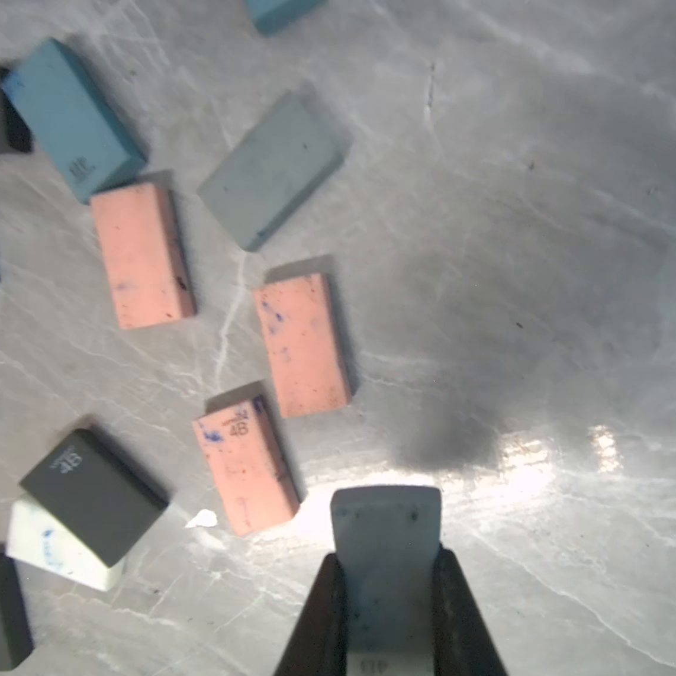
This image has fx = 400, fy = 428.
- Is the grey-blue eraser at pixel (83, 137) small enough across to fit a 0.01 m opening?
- no
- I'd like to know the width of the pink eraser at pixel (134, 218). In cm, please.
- 2.6 cm
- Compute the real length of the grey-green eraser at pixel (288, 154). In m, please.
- 0.046 m
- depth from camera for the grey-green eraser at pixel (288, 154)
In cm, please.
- 12.9 cm
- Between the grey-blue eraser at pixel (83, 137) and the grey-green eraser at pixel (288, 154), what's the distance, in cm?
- 7.1 cm
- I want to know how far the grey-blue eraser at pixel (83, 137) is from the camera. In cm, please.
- 13.4 cm
